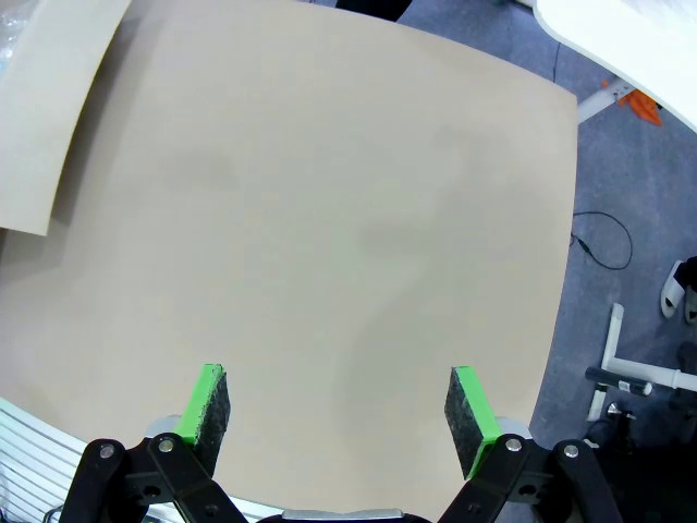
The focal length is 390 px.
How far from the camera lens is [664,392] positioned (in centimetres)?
143.6

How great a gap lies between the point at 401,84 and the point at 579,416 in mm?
1589

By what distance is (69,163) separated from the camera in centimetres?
38.5

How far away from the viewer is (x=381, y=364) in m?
0.413

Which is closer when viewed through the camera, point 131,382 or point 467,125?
point 131,382

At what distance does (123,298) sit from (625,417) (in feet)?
6.011

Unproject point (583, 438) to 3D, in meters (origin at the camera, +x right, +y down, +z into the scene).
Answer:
(1.021, 0.737, 1.395)

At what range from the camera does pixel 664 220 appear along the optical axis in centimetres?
149.6

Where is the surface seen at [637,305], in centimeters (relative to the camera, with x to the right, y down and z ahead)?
(131.5, 16.4, 145.1)

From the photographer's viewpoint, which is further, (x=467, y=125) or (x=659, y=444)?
(x=659, y=444)

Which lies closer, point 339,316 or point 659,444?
point 339,316

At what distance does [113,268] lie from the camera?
0.386 meters

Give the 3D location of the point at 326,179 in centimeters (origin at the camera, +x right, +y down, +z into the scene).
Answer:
(-2.5, -9.7, 41.7)

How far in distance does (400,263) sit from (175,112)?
30.9 centimetres

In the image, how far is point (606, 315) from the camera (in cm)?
143.2

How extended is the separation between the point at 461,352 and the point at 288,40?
42.1 cm

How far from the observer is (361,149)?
0.422 m

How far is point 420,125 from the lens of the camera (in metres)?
0.430

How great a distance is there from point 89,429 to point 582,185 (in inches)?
69.84

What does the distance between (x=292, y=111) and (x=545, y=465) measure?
0.418 meters

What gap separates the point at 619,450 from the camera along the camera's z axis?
1279 mm
